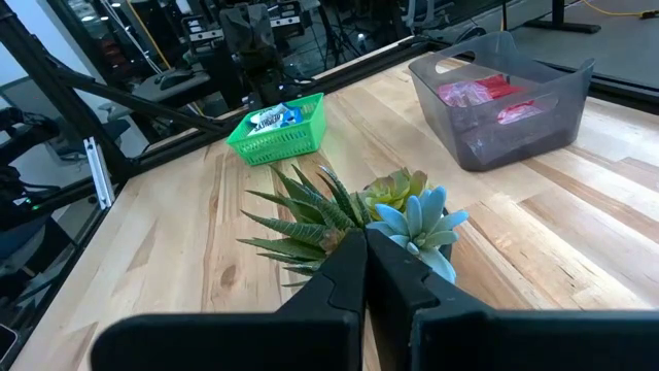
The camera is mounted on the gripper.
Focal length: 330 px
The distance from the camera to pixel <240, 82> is 108.7 centimetres.
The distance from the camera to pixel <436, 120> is 40.9 centimetres.
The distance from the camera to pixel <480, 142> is 33.3 centimetres.
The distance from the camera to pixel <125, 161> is 70.5 centimetres.
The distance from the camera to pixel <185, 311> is 33.2 centimetres.
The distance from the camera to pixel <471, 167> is 36.0 centimetres.
